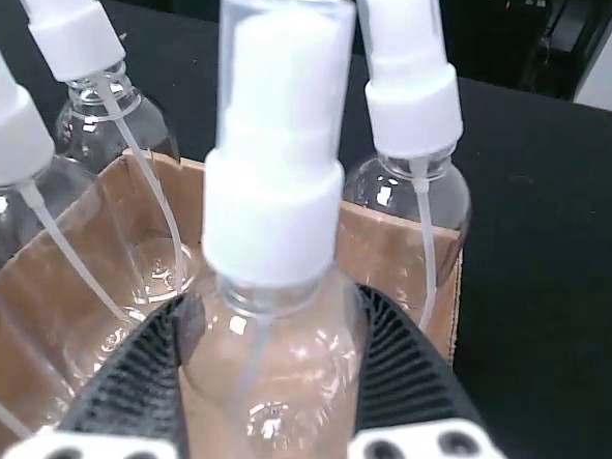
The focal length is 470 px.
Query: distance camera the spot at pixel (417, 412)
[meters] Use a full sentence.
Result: From where the picture was taken, the spot at pixel (417, 412) is about 0.085 meters away.
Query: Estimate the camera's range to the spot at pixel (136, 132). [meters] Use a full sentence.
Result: From where the picture was taken, the spot at pixel (136, 132) is about 0.164 meters away.
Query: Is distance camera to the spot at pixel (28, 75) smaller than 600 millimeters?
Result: yes
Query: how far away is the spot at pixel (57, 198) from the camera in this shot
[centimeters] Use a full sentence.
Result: Measured from the camera, the spot at pixel (57, 198) is 13.5 centimeters away.
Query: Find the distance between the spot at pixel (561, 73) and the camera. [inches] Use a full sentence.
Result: From the viewpoint of this photo, the spot at pixel (561, 73) is 59.3 inches away.
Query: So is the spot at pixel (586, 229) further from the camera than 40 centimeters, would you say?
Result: no
